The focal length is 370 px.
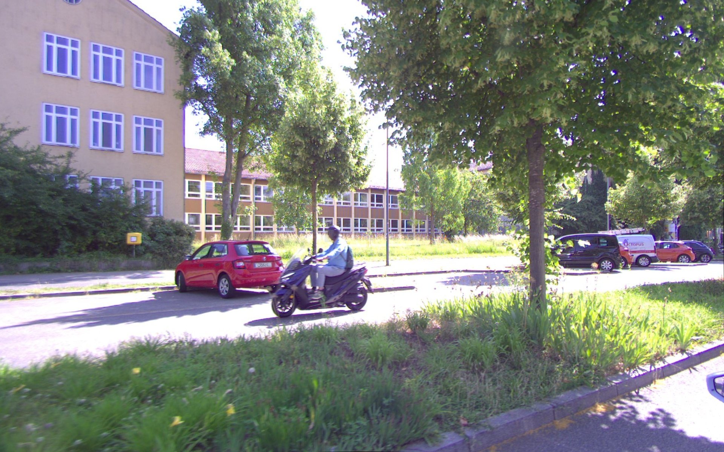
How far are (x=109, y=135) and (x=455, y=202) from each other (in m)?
27.5

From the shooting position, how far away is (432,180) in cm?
3557

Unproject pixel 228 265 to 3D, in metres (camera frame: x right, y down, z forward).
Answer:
(-3.42, 0.90, 9.34)

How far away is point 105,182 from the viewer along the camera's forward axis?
684 inches

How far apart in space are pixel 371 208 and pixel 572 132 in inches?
1994

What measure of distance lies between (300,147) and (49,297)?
8006 millimetres

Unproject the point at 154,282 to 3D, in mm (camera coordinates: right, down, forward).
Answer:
(-6844, 1676, 12067)

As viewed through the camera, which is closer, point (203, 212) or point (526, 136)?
point (526, 136)

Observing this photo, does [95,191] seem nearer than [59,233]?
No

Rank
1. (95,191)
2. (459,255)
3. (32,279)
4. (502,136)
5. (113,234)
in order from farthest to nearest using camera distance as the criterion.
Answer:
(459,255)
(95,191)
(113,234)
(32,279)
(502,136)

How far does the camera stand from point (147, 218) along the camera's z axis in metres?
17.8

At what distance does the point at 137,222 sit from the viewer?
17.0m

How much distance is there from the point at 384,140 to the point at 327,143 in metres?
4.71

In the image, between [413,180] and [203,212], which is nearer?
[413,180]

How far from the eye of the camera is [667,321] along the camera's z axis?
471 centimetres

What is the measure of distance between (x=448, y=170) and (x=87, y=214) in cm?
1593

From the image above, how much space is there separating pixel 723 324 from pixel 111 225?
62.8 feet

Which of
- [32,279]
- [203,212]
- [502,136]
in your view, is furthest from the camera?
[203,212]

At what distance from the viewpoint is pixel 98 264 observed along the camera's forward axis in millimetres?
15154

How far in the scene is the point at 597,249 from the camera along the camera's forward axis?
1752cm

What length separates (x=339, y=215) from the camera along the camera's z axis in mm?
51690

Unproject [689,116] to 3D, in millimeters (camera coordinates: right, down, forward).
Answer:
(3562, -1189, 4078)

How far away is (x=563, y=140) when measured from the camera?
4552 millimetres
